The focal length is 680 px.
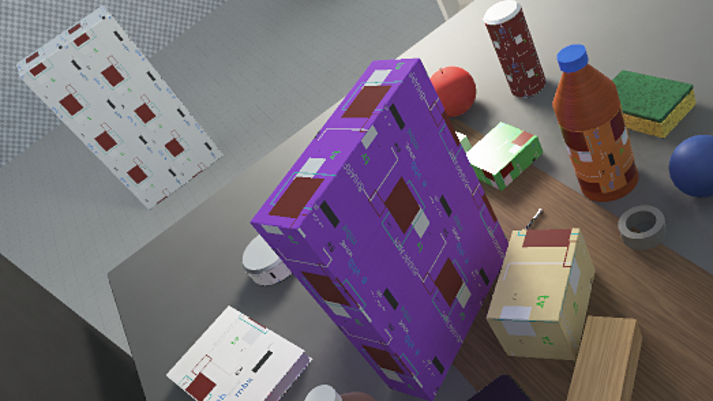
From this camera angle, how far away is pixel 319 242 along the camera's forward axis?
0.555 meters

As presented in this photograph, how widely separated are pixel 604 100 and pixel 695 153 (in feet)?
0.359

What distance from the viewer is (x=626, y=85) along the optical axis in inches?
33.72

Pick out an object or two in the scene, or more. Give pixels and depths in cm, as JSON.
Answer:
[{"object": "box", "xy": [543, 293], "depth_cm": 63.8}, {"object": "book", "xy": [239, 367], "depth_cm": 84.4}, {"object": "sponge", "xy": [653, 102], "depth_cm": 81.0}]

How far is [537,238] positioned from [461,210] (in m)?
0.084

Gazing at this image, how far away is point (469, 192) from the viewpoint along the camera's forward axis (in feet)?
2.354

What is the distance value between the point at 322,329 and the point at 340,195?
1.076 ft

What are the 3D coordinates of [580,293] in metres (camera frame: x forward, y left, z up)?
(0.666, -0.227, -0.094)

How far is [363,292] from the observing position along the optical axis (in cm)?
60.0

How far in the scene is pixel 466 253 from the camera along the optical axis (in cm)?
72.3

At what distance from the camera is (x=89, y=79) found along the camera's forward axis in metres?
2.506

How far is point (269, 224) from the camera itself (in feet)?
1.831

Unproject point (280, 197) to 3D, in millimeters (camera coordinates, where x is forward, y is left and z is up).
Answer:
(579, 63, 2)

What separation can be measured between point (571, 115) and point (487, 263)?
0.614 ft

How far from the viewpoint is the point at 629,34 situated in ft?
3.219
